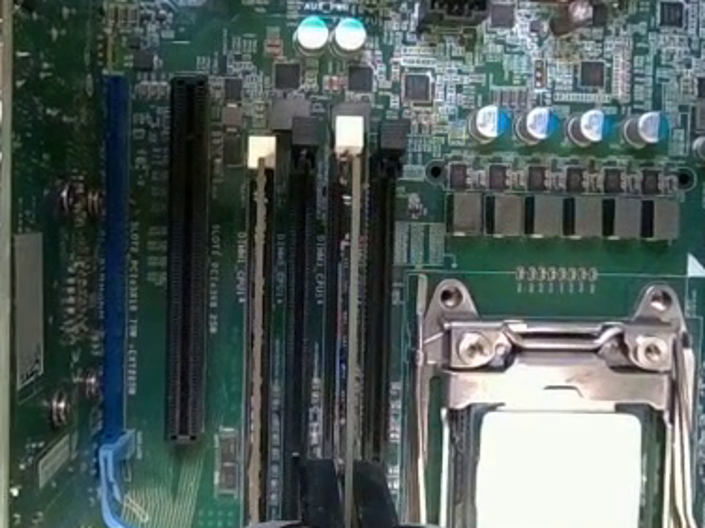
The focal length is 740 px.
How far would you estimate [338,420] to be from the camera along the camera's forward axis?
0.189 meters

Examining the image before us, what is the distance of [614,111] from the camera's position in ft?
0.651

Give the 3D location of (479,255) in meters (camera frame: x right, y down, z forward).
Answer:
(0.032, -0.002, 0.195)

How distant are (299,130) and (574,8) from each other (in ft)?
0.251

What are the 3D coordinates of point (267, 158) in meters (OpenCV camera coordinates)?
(-0.020, -0.024, 0.167)

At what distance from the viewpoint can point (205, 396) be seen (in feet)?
0.615

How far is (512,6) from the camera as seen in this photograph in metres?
0.193

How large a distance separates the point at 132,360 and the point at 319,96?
0.083 m

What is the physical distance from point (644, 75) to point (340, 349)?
0.350 ft

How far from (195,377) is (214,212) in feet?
0.138

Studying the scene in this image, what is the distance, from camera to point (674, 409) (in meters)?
0.199

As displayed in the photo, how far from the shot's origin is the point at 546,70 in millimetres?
195

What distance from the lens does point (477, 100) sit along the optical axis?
0.635ft

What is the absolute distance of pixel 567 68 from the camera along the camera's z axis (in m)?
0.196

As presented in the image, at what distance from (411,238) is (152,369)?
74mm

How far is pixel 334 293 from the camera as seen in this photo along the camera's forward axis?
0.614 ft

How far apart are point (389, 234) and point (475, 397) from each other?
0.047 m

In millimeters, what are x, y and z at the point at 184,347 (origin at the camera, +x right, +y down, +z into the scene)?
(-42, 21, 183)
